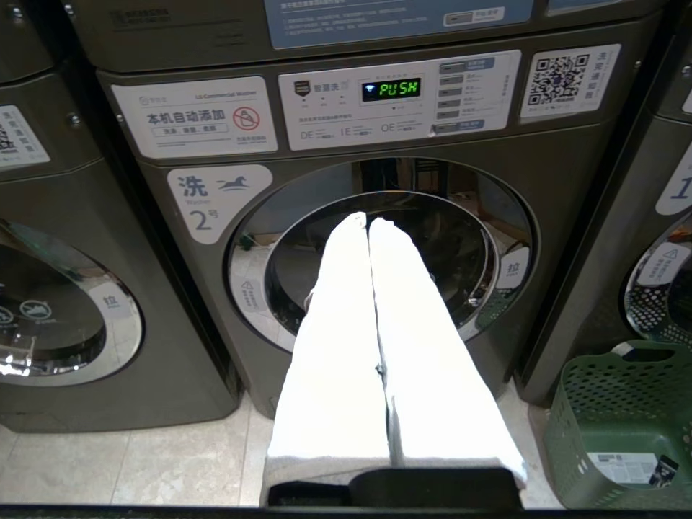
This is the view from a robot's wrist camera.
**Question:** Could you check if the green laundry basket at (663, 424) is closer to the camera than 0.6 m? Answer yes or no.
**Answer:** No.

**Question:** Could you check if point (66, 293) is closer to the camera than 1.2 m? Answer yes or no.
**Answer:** Yes.

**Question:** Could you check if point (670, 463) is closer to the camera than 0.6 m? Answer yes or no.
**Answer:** No.

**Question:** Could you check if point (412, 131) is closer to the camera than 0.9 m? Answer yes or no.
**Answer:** Yes.

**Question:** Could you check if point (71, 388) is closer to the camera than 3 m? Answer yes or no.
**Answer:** Yes.

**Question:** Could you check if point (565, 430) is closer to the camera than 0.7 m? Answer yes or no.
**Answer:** No.

